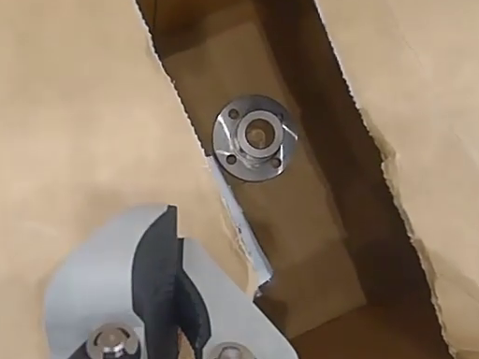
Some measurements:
Would the flange make it through a 3 cm-wide passage?
no
depth from camera for the flange
Roughly 29.4 cm.
